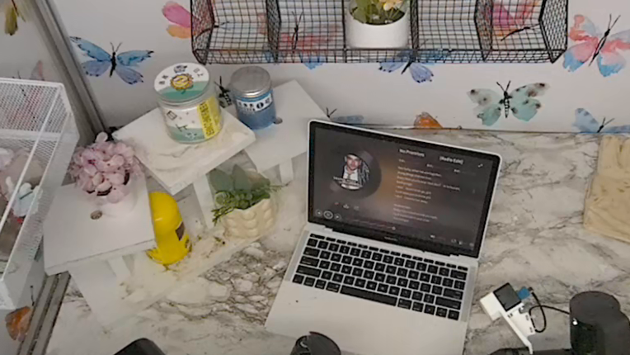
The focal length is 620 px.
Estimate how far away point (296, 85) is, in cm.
108.7
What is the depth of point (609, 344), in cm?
70.3
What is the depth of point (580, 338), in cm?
73.3
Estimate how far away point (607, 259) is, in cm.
105.0
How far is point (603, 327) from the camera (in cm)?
70.0
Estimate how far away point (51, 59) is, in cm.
108.5
